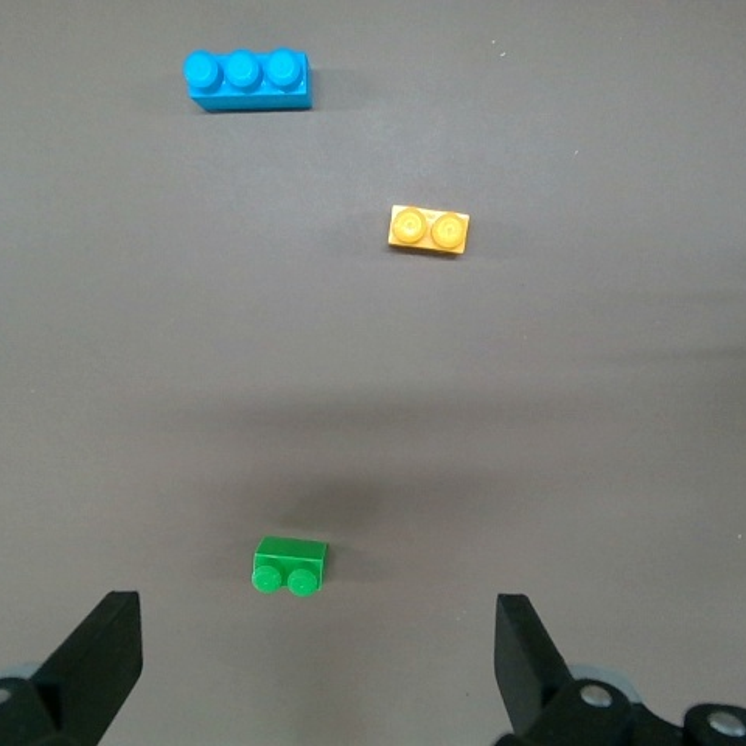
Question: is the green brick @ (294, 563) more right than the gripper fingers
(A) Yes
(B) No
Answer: B

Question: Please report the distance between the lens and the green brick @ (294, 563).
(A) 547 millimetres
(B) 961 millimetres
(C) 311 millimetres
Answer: A

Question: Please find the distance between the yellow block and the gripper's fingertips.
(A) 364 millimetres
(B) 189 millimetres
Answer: A

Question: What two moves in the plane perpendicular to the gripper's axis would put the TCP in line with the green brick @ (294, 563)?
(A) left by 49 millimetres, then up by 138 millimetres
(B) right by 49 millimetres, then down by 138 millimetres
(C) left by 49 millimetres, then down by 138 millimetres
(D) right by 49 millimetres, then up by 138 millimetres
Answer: C

